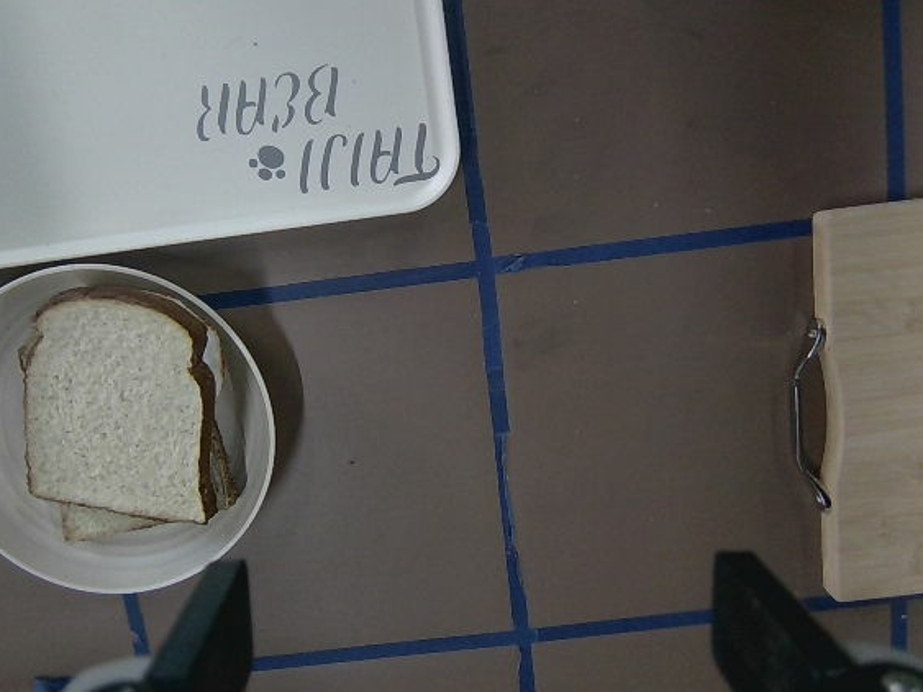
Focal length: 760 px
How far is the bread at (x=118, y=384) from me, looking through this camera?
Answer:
16.2 inches
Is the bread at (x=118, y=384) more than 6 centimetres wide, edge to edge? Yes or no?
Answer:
yes
